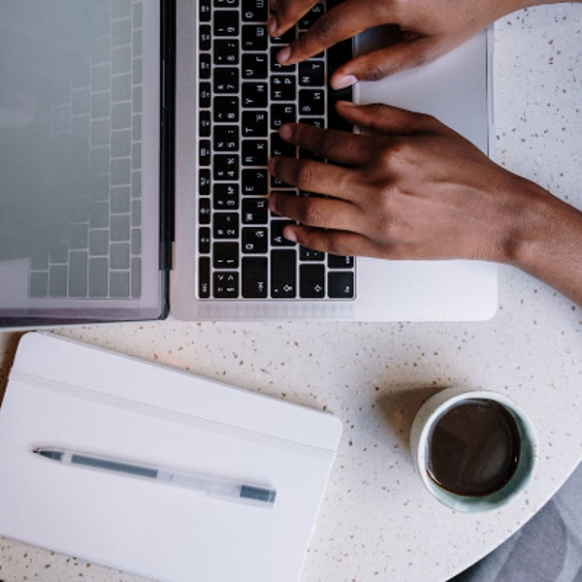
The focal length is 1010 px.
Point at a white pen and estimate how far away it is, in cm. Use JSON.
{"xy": [167, 477], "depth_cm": 64.2}
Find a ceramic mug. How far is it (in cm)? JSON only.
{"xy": [424, 449], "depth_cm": 61.2}
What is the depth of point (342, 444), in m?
0.651
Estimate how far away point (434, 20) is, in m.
0.601
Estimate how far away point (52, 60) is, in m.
0.579
